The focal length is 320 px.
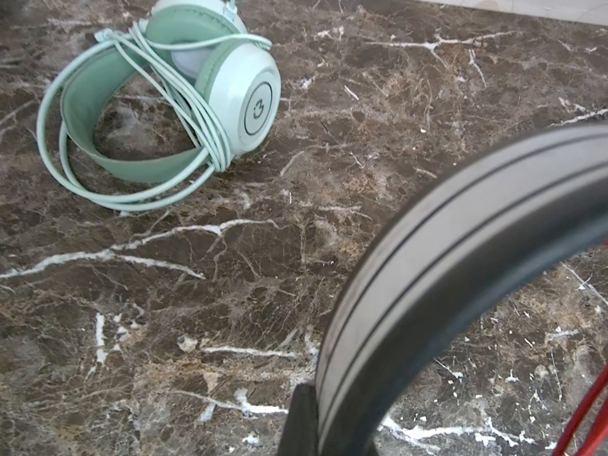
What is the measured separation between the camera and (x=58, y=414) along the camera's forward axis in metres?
0.268

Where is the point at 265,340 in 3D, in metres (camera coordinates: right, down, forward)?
(-0.034, 0.096, 0.300)

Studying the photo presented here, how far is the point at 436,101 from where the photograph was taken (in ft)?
1.398

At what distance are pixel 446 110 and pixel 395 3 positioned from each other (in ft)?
0.640

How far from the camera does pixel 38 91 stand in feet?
1.197

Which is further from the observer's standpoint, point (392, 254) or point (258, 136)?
point (258, 136)

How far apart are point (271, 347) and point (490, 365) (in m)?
0.218

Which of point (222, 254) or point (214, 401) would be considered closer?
point (214, 401)

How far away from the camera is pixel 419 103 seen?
1.381 feet

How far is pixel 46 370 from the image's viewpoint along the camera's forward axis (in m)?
0.277

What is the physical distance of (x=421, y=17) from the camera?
483 mm

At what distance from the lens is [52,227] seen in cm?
31.6

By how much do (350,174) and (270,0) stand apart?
0.909ft

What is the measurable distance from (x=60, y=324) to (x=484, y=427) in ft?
1.271

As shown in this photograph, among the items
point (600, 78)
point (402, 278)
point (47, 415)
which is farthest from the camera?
point (600, 78)

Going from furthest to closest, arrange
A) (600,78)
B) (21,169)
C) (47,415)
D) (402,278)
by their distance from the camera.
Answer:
(600,78) → (21,169) → (47,415) → (402,278)

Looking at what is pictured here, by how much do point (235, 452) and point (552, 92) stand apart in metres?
0.594

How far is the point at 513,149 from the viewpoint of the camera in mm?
68

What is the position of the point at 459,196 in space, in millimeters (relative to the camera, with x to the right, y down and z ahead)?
(33, -6, 67)

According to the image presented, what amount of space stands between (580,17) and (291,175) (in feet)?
1.971

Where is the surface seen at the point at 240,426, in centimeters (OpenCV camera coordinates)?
(-5.2, 15.4, 27.6)

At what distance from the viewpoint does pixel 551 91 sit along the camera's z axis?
1.510 ft
